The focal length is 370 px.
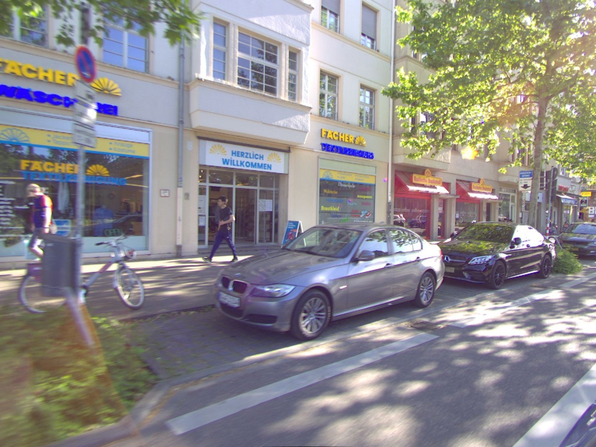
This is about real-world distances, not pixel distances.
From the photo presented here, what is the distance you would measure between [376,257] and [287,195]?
8.32 meters

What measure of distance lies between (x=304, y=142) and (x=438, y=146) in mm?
5545

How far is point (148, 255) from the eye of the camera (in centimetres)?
1046

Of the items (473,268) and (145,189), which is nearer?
(473,268)

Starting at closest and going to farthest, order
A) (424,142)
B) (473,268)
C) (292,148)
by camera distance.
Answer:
(473,268)
(292,148)
(424,142)

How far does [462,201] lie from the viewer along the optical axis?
2453 cm

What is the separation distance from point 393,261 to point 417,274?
71cm

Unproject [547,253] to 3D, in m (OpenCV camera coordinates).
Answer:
(6.75, 0.78, 9.83)

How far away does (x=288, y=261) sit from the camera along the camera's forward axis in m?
5.03

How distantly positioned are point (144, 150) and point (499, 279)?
31.4 feet

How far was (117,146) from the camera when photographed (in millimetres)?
9890

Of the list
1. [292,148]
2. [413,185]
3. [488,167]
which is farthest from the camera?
[488,167]

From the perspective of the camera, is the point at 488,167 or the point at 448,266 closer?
the point at 448,266

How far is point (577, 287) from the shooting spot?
831 cm

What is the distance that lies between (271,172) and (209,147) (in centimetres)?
309

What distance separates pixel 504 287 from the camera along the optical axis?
8.21 m

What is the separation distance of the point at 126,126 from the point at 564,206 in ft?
120

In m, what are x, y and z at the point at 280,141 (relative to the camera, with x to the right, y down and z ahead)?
(-0.62, -2.79, 13.11)

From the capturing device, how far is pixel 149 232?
10.3m

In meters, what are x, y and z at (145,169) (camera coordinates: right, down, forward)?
(-4.30, -1.47, 10.57)

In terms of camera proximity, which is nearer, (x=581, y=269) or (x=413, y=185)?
(x=581, y=269)

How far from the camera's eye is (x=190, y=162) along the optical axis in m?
11.2

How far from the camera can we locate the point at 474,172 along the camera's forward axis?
22.0m
